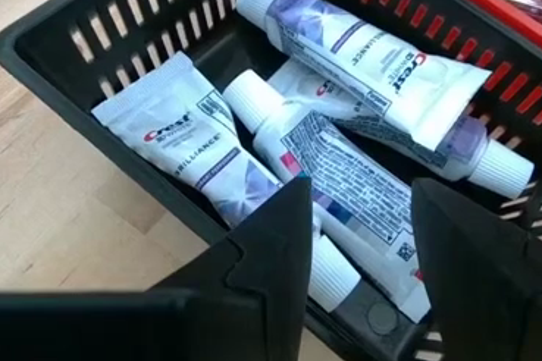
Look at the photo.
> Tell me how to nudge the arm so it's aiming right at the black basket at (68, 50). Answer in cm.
8.3 left, then 2.8 up
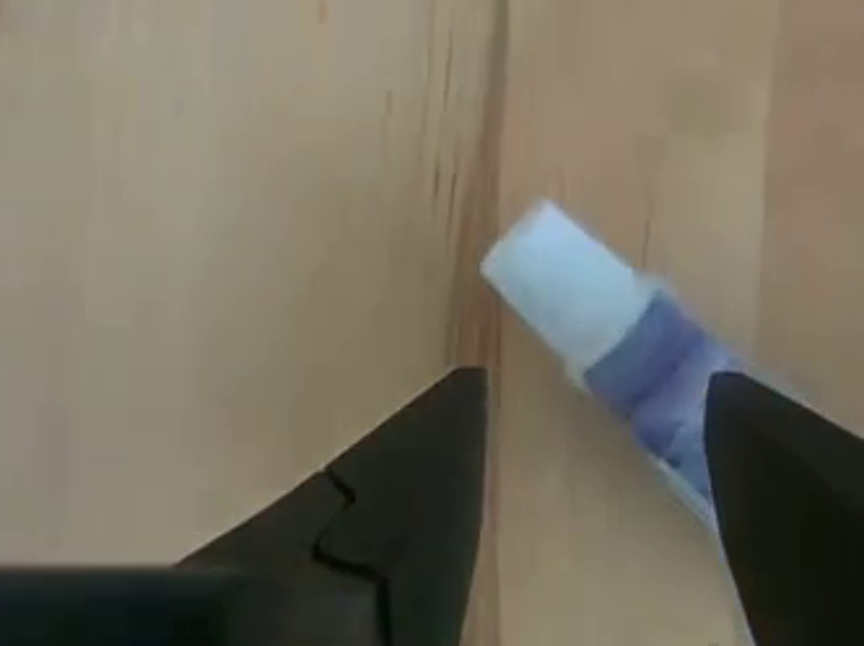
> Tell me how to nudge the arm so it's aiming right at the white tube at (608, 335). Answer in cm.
0.0 left, then 0.2 up
